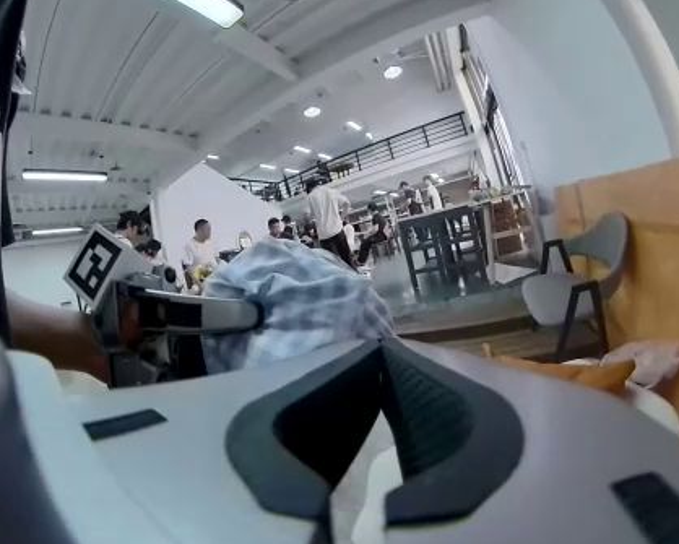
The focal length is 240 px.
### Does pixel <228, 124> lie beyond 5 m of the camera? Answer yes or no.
no

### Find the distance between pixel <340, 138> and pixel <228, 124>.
3.23 m

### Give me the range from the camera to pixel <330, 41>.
1.70 m

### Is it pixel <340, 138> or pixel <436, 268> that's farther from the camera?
pixel <340, 138>

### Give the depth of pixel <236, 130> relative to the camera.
2.62 m

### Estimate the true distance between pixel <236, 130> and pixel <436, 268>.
2.85 m

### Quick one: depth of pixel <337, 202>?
3.17 m

